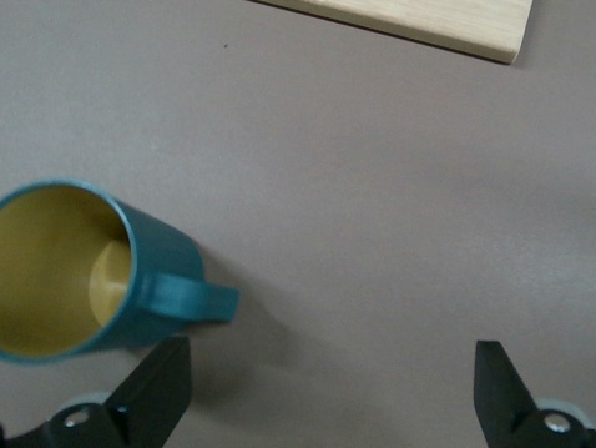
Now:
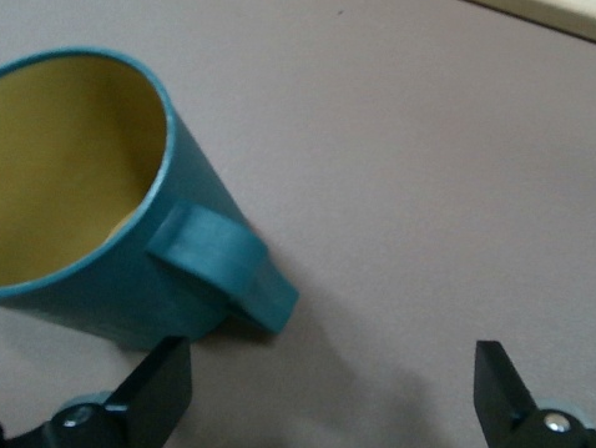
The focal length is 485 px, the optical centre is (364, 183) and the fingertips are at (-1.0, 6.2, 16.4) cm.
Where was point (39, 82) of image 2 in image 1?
[19, 207]
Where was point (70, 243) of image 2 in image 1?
[66, 288]
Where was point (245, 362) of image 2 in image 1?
[213, 338]
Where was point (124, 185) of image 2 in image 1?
[92, 237]
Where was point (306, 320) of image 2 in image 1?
[248, 301]
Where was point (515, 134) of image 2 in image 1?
[375, 134]
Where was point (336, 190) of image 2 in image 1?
[252, 203]
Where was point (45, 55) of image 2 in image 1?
[18, 193]
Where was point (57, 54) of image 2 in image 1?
[27, 190]
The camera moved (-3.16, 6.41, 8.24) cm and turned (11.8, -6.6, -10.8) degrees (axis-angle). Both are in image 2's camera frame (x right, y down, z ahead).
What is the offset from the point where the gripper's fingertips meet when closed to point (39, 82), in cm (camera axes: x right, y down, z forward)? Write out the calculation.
Match in image 1: (19, 207)
Lens distortion: small
With the camera's turn undone = (19, 207) rotated by (-11.8, 6.6, 10.8) degrees = (84, 246)
Parallax in y = 246 - 82 = 164 px
Pixels from centre = 246 - 183 = 63 px
Depth = (focal length · move down - pixels from centre · move ahead) / parallax = (485 · 6.41 - 63 · 8.24) / 164 = (3108.85 - 519.12) / 164 = 2589.73 / 164 = 15.8 cm
Right of the camera = (x - centre x) · depth / focal length = (39 - 364) · 15.8 / 485 = -10.6 cm
Down from the camera = (y - centre y) · depth / focal length = (82 - 183) · 15.8 / 485 = -3.3 cm
Offset = (right, down, depth) - fingertips = (-10.6, -3.3, 15.8) - (-1.0, 6.2, 16.4) = (-9.6, -9.5, -0.6) cm
Between the fingers? no
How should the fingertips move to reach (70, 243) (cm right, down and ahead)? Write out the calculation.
Match in image 1: (66, 288)
Lens distortion: small
With the camera's turn undone = (66, 288) rotated by (-11.8, 6.6, 10.8) degrees = (101, 334)
Parallax in y = 334 - 243 = 91 px
Pixels from centre = 334 - 183 = 151 px
Depth = (focal length · move down - pixels from centre · move ahead) / parallax = (485 · 6.41 - 151 · 8.24) / 91 = (3108.85 - 1244.24) / 91 = 1864.61 / 91 = 20.5 cm
Right of the camera ≈ -12.6 cm
Down from the camera ≈ 2.6 cm
Offset = (right, down, depth) - fingertips = (-12.6, 2.6, 20.5) - (-1.0, 6.2, 16.4) = (-11.6, -3.6, 4.1) cm
Between the fingers? no
